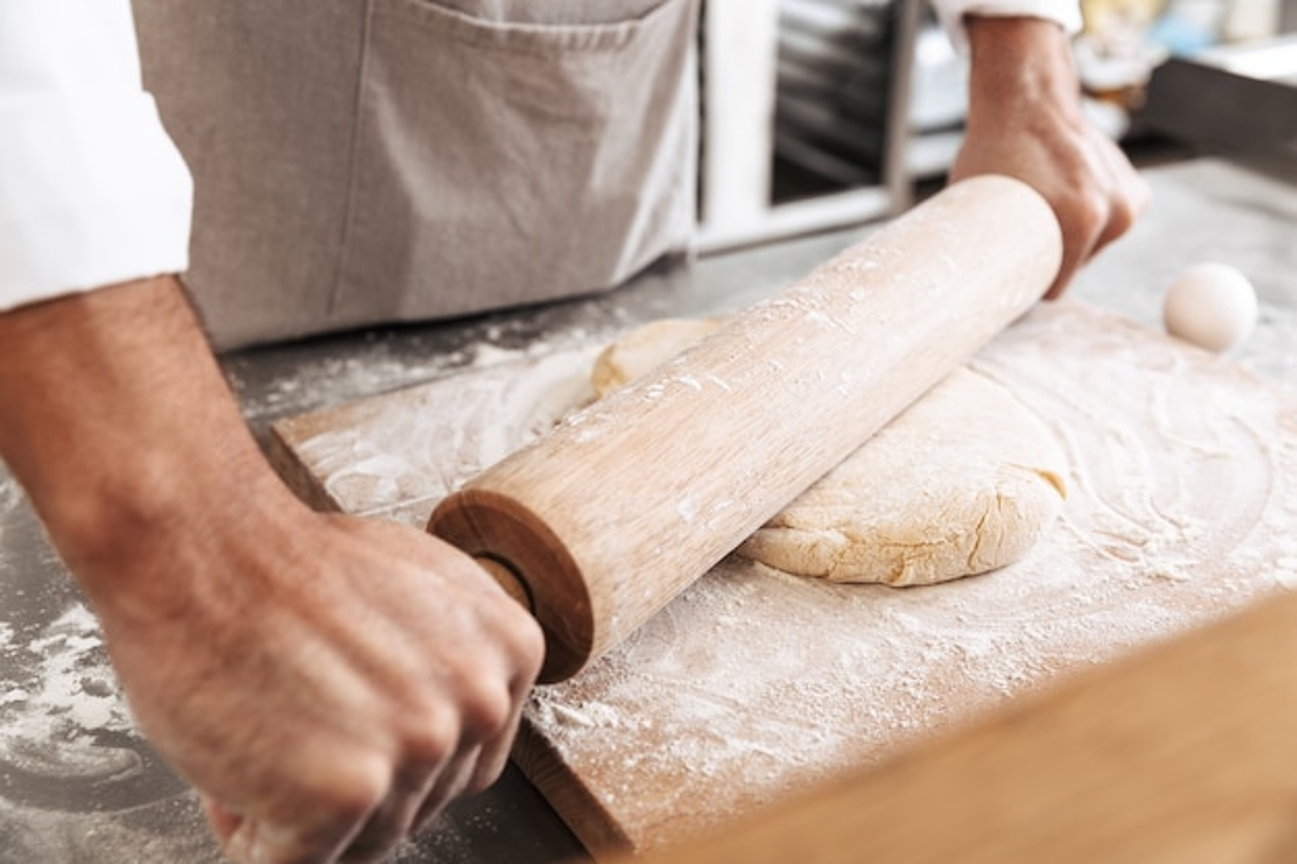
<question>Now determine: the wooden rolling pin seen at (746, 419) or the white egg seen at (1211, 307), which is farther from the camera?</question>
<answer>the white egg</answer>
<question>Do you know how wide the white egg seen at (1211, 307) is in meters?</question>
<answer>0.045 m</answer>
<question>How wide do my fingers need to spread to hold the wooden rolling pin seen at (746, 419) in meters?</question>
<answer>0.069 m</answer>
